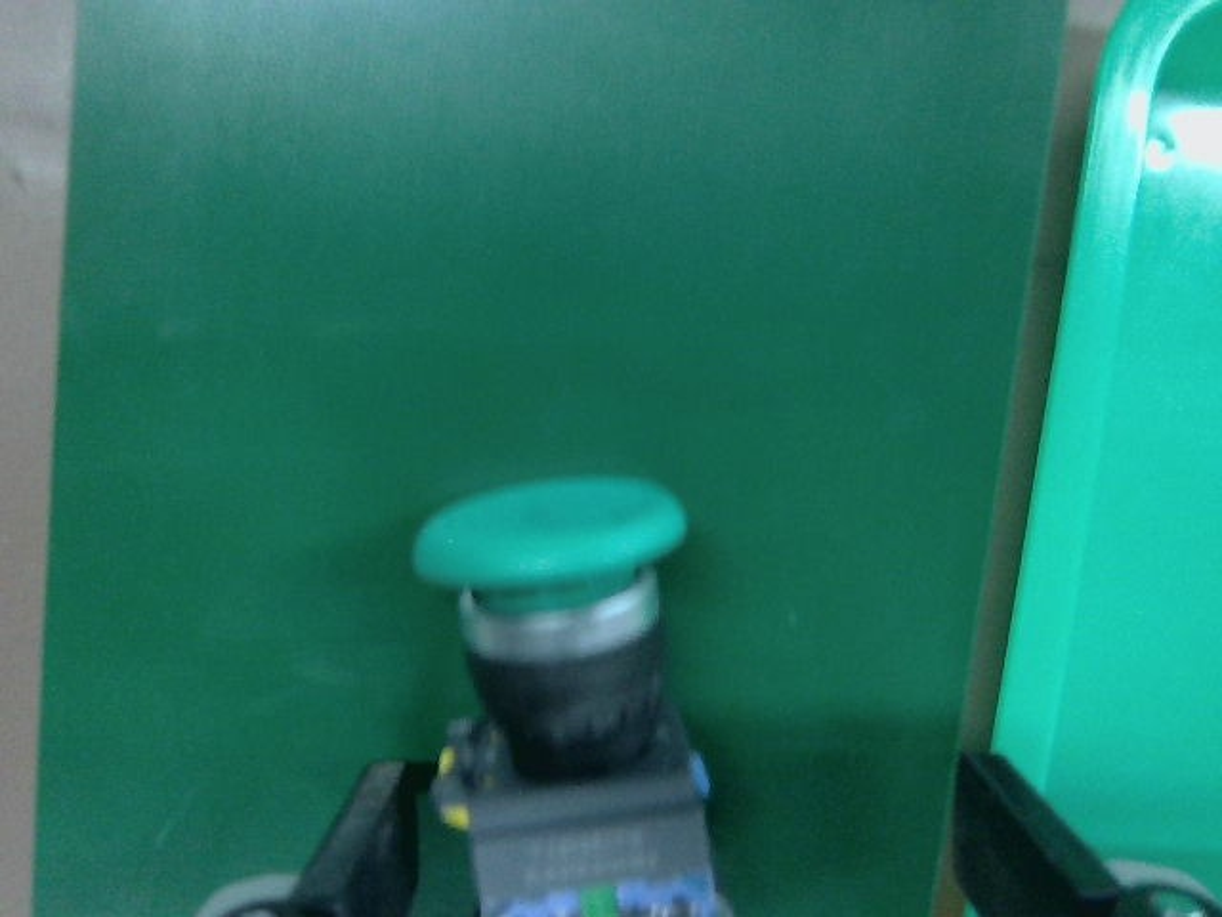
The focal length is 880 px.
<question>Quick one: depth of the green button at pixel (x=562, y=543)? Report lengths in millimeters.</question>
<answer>122 mm.</answer>
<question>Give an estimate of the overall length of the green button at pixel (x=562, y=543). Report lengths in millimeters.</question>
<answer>41 mm.</answer>
